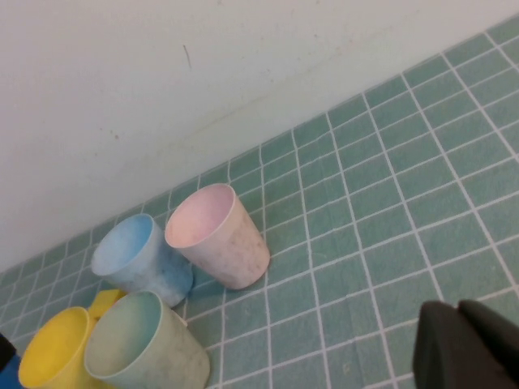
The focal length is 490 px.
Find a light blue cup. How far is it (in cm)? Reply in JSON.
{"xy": [134, 258], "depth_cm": 44.4}
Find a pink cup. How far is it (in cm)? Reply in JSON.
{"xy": [206, 222], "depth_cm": 47.3}
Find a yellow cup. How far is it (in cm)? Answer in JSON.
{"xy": [51, 365], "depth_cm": 42.3}
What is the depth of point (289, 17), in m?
0.520
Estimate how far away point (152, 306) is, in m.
0.407
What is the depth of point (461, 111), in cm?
46.3
